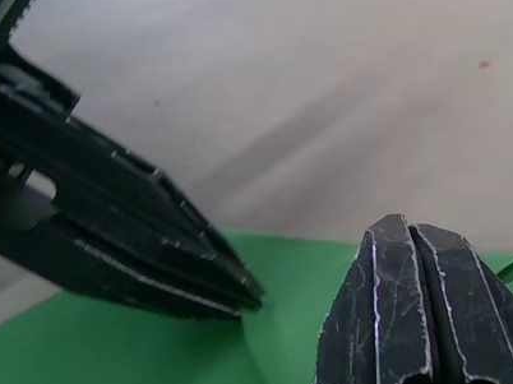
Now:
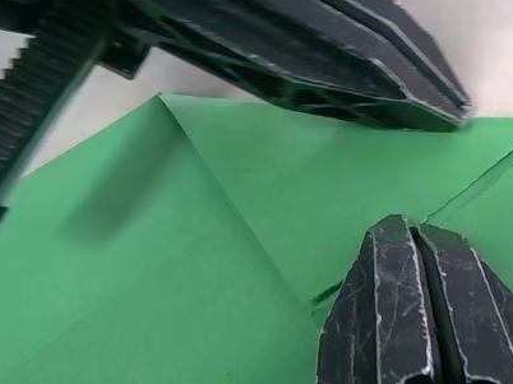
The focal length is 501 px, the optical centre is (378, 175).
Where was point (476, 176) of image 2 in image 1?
hidden
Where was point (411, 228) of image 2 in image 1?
on the gripper
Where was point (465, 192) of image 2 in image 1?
hidden
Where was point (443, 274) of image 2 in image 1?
on the gripper
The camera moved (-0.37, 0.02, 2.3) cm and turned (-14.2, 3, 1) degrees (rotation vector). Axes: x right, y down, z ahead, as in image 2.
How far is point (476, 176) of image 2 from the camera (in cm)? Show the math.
In image 1: hidden, so can't triangulate
Estimated depth ≈ 10.6 cm
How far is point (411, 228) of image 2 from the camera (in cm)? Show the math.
In image 1: it moves with the camera, so can't triangulate
Estimated depth ≈ 8.8 cm
